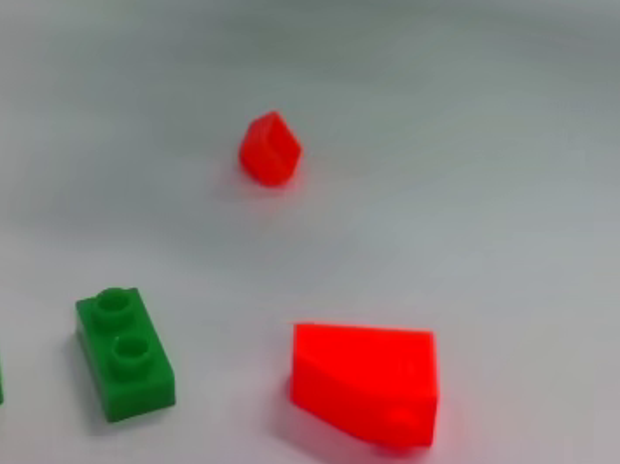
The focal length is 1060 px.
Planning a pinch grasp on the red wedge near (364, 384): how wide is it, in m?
The red wedge near (364, 384): about 0.024 m.
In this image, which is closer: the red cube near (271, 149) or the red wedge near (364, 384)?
The red wedge is the nearer one.
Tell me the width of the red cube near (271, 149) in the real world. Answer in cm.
Looks like 1.9 cm.
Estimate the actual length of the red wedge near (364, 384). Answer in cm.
Best guess, 3.4 cm.
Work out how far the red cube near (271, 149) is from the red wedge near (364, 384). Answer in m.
I'd say 0.095 m.
